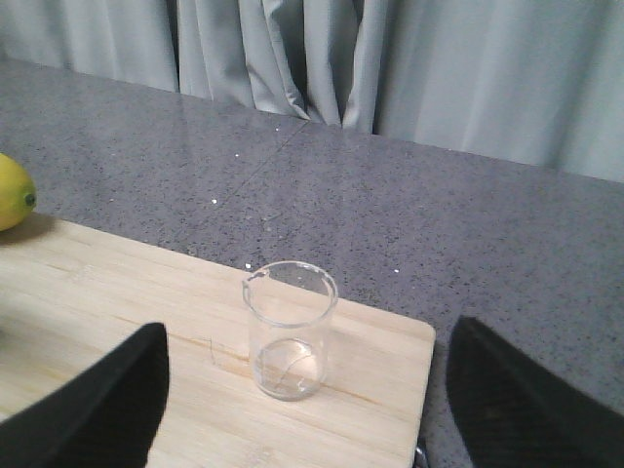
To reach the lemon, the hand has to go left.
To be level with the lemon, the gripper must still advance 0.233 m.
